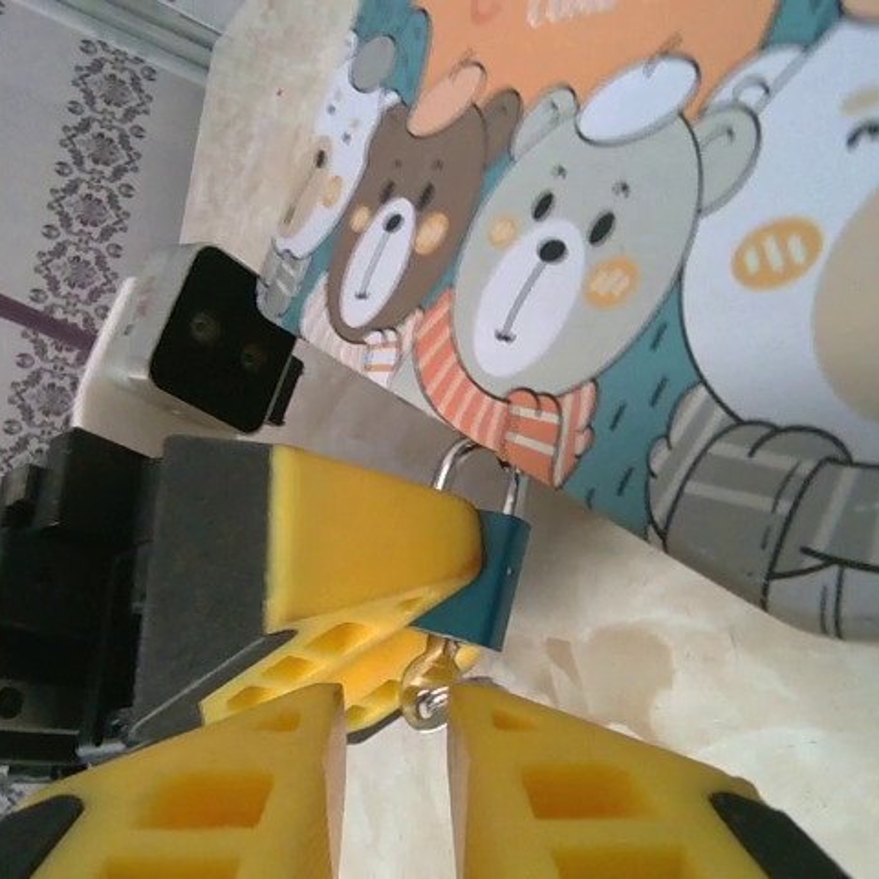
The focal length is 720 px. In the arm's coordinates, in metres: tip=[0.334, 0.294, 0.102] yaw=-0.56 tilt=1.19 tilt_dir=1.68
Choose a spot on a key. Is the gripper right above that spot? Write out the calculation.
Key: pixel (429, 693)
Spot straight below the gripper: (788, 715)
Offset right in the picture ≈ -0.035 m
Offset up in the picture ≈ 0.005 m
Picture right, in the arm's axes = (cos(yaw), sin(yaw)) = (cos(-0.56), sin(-0.56)) = (0.847, -0.531)
Picture up, in the arm's axes = (-sin(yaw), cos(yaw)) = (0.531, 0.847)
Move = offset right × picture right + offset up × picture up = -0.035 × (0.847, -0.531) + 0.005 × (0.531, 0.847) = (-0.027, 0.023) m
New position = tip + move = (0.334, 0.294) + (-0.027, 0.023) = (0.307, 0.317) m
Distance to move = √((-0.027)² + 0.023²) = 0.035 m
Lined up (within 0.02 m)? 0.035 ≥ 0.02, so no
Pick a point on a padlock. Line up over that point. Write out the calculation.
Padlock: pixel (493, 575)
Spot straight below the gripper: (788, 715)
Offset right in the picture ≈ -0.015 m
Offset up in the picture ≈ 0.025 m
Picture right, in the arm's axes = (cos(yaw), sin(yaw)) = (cos(-0.56), sin(-0.56)) = (0.847, -0.531)
Picture up, in the arm's axes = (-sin(yaw), cos(yaw)) = (0.531, 0.847)
Move = offset right × picture right + offset up × picture up = -0.015 × (0.847, -0.531) + 0.025 × (0.531, 0.847) = (0.001, 0.029) m
New position = tip + move = (0.334, 0.294) + (0.001, 0.029) = (0.335, 0.323) m
Distance to move = √(0.001² + 0.029²) = 0.029 m
Already lined up (within 0.02 m)? 0.029 ≥ 0.02, so no
